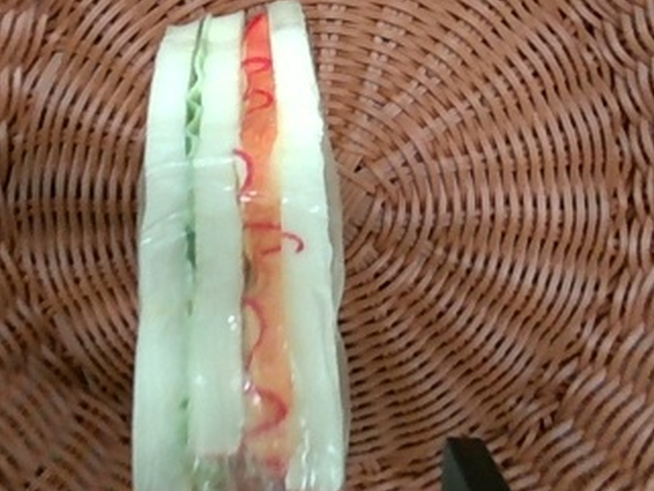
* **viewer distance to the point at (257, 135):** 20.1 cm
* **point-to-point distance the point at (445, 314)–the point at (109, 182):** 12.9 cm
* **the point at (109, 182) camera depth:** 27.4 cm
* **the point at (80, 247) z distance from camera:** 27.9 cm
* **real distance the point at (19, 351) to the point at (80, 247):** 4.2 cm
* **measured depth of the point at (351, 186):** 27.7 cm
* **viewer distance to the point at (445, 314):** 28.9 cm
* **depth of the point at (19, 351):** 27.6 cm
